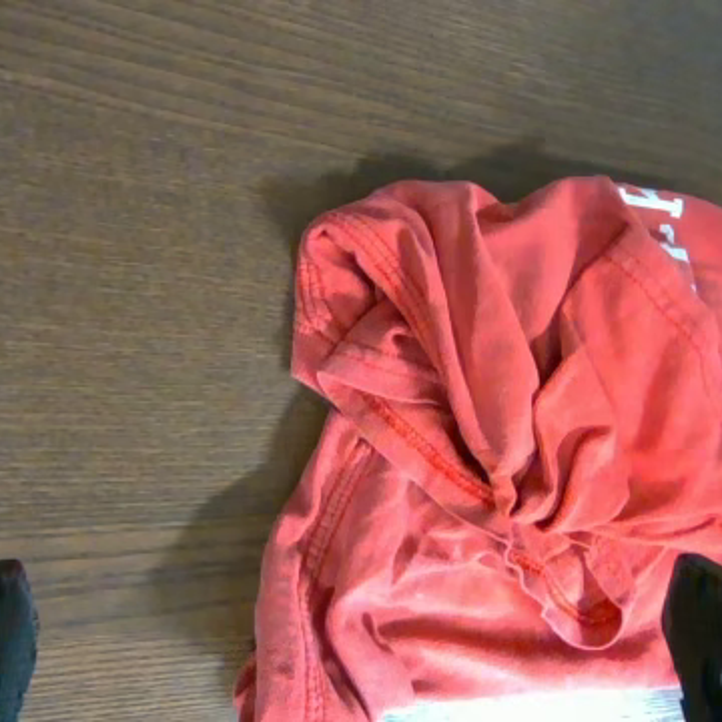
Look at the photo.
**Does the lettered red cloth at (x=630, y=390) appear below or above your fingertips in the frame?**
above

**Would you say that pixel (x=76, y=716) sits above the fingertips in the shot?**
no

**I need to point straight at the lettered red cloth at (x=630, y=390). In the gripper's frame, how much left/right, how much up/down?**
10.1 centimeters to the right, 4.1 centimeters down

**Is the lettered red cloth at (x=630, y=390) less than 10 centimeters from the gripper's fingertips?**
no

